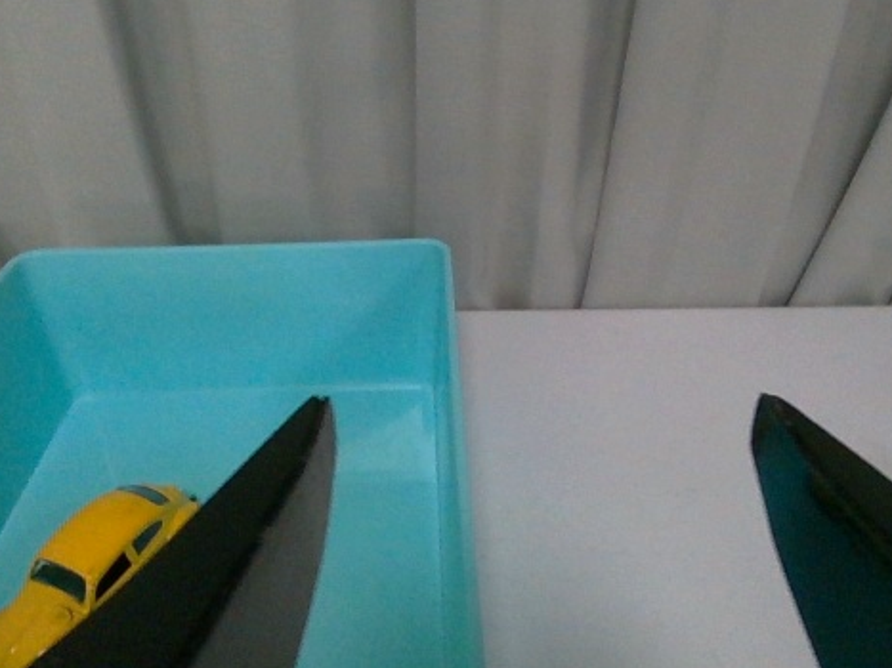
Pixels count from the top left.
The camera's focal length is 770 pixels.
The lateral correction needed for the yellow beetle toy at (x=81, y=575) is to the left.
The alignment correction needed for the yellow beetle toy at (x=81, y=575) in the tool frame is 16.6 cm to the left and 20.7 cm down.
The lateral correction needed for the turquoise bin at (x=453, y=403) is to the left.
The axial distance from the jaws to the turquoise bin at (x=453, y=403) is 16.3 cm.
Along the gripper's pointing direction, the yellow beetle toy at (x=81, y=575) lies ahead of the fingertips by 12.5 cm.
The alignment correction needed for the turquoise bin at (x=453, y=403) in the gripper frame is 1.2 cm to the left and 14.7 cm down.
